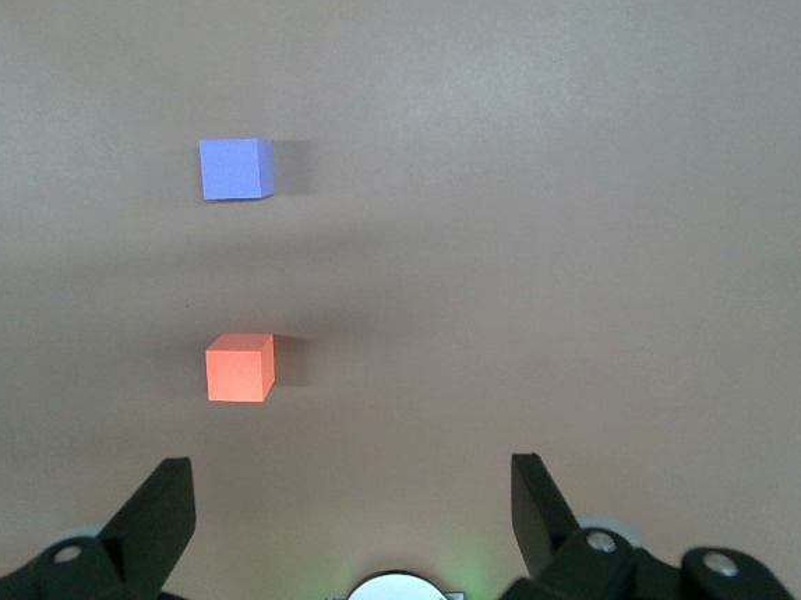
Tell me if the blue block at (237,166) is further right than the fingers. True or false? -> false
Tell me whether the jaws would still fall short of the blue block at (237,166) once pushed 20 cm along their axis. True or false? -> true
How much should the hand move up or down, in its own frame, to line up with the blue block at (237,166)? -> 11.6 cm up in the wrist view.
